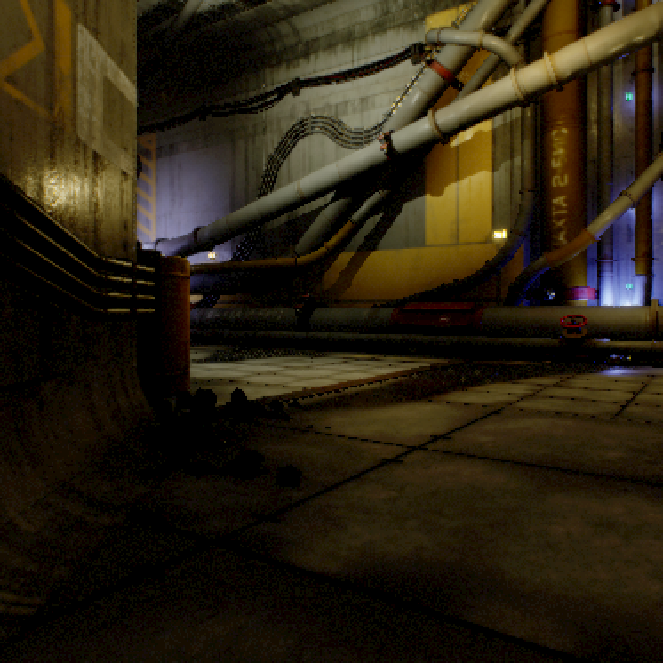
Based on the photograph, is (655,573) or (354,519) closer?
(655,573)

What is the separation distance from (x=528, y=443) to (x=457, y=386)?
2325 millimetres

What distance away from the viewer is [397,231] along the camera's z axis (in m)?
11.4

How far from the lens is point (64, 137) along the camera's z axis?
7.85ft

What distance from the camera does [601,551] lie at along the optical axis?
178cm

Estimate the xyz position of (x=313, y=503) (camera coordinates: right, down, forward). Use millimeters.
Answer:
(-69, 653, 2204)

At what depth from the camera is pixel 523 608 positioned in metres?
1.45

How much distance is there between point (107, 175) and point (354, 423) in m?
2.09

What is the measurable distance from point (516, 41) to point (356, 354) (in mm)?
6089

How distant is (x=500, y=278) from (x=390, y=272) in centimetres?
225

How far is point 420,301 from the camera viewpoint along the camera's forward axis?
10.9 m

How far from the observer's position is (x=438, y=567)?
167cm

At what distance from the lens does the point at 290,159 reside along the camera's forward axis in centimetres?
1287

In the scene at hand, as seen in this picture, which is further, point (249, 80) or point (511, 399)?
point (249, 80)

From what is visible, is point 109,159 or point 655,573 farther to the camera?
point 109,159

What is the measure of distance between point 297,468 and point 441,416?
5.19 ft

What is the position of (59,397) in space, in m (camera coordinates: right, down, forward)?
(-1.13, 0.27, 2.36)

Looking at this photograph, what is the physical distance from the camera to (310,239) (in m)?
11.7

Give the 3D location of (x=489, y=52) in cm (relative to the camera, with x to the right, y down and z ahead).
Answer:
(289, -513, 1024)

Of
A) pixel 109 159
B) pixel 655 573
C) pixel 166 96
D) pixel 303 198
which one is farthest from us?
pixel 166 96

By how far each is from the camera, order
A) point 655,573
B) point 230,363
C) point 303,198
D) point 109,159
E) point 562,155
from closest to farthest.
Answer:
point 655,573 → point 109,159 → point 230,363 → point 562,155 → point 303,198

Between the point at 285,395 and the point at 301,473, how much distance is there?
238cm

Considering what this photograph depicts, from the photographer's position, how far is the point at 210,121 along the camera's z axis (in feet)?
46.7
